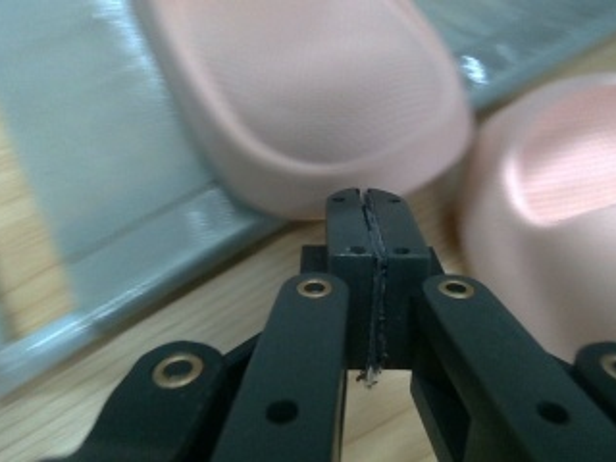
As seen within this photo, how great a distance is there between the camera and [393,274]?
7.8cm

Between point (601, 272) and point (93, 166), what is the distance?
16.4 cm

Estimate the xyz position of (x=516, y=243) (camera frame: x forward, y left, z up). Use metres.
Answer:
(0.106, -0.055, -0.003)

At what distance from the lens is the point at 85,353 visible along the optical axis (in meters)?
0.133

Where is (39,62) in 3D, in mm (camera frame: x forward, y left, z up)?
(185, 114, 72)

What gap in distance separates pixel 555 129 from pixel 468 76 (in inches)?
2.57

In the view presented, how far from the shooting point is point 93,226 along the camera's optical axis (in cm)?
14.8

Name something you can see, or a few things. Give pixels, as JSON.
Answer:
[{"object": "shelf slipper", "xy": [312, 87]}]

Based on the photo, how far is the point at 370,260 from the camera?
7.8 centimetres

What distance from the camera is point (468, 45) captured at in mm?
177

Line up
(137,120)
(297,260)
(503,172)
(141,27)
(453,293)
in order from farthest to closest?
(141,27) → (137,120) → (297,260) → (503,172) → (453,293)

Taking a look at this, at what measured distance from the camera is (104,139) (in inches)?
6.47

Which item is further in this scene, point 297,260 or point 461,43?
point 461,43

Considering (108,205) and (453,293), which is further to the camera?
(108,205)

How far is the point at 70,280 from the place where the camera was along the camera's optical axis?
13.9 cm

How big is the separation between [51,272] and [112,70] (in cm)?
9.0

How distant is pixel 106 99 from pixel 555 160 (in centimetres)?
16.5

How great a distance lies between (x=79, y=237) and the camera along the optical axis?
0.479 feet
